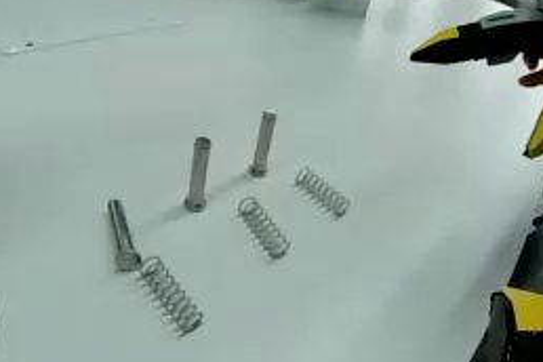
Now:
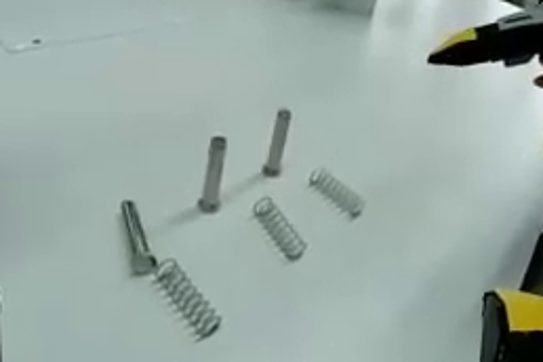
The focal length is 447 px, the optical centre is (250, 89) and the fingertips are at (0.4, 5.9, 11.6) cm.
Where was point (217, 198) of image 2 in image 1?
[202, 198]
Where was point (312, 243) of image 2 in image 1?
[296, 241]
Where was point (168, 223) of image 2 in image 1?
[153, 221]
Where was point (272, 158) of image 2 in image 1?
[258, 159]
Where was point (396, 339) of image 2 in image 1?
[379, 337]
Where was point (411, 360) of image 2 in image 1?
[394, 358]
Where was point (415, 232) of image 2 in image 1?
[401, 231]
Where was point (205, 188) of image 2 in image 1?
[190, 188]
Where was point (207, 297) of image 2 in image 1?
[190, 294]
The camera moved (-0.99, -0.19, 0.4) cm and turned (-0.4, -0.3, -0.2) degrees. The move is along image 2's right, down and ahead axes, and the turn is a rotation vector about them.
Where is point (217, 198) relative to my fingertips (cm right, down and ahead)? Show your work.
Match in image 1: (202, 198)
Lens distortion: too large to triangulate
Depth: about 31.7 cm
Right of the camera: about -2.4 cm
Down from the camera: about 7.9 cm
From the fingertips = (right, down, depth) - fingertips = (-2.4, 7.9, 31.7) - (0.4, 5.9, 11.6) = (-2.8, 2.0, 20.1) cm
Between the fingers? no
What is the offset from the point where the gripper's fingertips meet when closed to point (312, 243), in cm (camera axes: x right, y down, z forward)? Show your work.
Match in image 1: (296, 241)
Lens distortion: too large to triangulate
Depth: about 30.5 cm
Right of the camera: about 4.4 cm
Down from the camera: about 11.0 cm
From the fingertips = (right, down, depth) - fingertips = (4.4, 11.0, 30.5) - (0.4, 5.9, 11.6) = (4.0, 5.1, 18.9) cm
Between the fingers? no
